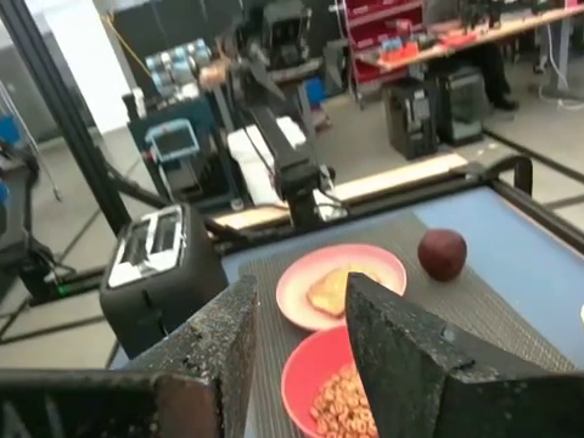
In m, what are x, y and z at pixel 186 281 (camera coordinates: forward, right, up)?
(0.469, -0.129, -0.076)

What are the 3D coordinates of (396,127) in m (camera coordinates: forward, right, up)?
(3.032, 0.778, 0.695)

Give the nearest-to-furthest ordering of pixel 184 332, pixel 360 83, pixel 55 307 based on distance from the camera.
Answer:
pixel 184 332
pixel 55 307
pixel 360 83

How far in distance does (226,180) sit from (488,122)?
206.0 cm

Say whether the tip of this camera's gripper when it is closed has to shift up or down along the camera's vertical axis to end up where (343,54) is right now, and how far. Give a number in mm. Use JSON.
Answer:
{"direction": "up", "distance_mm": 251}

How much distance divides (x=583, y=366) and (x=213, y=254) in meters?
0.495

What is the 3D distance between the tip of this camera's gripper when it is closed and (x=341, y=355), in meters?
0.394

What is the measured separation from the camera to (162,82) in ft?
8.442

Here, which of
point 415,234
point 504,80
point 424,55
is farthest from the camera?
point 504,80

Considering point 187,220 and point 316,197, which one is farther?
point 316,197

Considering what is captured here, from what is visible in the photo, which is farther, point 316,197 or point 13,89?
point 13,89

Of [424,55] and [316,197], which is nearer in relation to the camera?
[316,197]

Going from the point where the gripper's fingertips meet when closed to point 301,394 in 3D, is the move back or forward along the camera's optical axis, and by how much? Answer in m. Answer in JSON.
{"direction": "forward", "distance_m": 0.321}

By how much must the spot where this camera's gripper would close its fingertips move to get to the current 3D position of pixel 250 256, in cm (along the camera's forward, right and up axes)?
(65.8, -8.6, -5.4)

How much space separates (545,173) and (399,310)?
103.89 inches

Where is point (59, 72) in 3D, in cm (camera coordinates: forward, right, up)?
(61.1, -38.2, 24.0)

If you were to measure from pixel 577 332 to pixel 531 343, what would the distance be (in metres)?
0.053

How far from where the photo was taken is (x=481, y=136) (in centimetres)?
292.6

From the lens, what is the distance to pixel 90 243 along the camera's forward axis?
303.8 cm

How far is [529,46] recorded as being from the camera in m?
3.900

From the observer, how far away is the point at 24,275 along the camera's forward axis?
0.778 m

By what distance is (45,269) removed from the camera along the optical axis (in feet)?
2.641

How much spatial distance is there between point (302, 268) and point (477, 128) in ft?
8.879

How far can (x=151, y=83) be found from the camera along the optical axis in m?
2.722

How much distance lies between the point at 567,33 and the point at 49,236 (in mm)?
4458

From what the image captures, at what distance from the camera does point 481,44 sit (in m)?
2.969

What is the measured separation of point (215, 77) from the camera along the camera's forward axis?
8.407 ft
